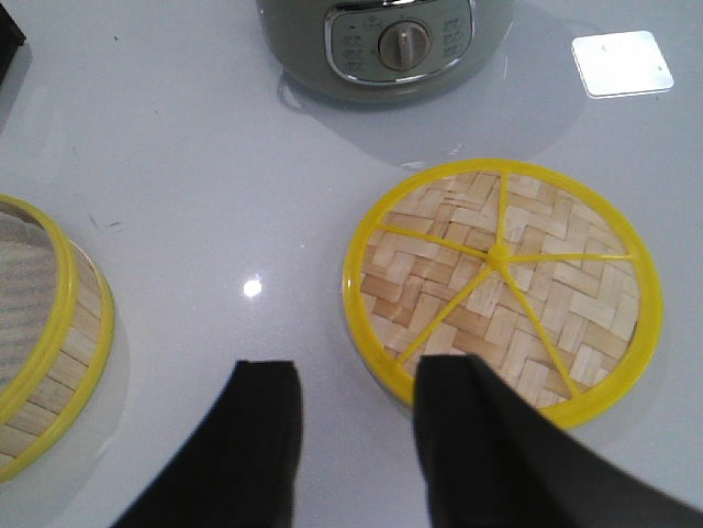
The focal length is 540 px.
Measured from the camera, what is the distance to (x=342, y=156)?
0.496m

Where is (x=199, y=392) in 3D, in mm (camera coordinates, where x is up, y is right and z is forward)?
(-101, -107, 393)

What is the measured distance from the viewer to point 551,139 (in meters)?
0.481

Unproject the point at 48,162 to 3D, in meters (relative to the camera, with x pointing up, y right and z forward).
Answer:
(0.086, -0.290, 0.530)

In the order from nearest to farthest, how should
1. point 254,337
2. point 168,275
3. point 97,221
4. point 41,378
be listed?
1. point 41,378
2. point 254,337
3. point 168,275
4. point 97,221

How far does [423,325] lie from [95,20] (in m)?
0.548

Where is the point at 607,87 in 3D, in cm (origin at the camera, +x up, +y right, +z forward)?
(15.1, 24.1, 50.5)

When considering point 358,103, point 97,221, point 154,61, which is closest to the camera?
point 97,221

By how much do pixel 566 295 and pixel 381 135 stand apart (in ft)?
0.740

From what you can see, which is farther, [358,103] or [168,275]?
[358,103]

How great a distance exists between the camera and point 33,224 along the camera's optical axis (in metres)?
0.425

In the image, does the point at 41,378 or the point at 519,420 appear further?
the point at 41,378

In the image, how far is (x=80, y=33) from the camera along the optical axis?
2.073 ft

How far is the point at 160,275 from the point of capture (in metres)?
0.448

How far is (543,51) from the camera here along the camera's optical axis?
539 millimetres

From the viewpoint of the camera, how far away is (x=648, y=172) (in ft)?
1.485

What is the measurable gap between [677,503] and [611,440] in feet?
1.059

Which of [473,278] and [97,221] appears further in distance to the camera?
[97,221]

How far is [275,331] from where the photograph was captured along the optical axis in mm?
412

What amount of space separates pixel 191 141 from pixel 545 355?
1.218 ft

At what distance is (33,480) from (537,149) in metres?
0.466

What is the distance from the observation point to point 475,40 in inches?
18.08

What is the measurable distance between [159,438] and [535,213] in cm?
31.4
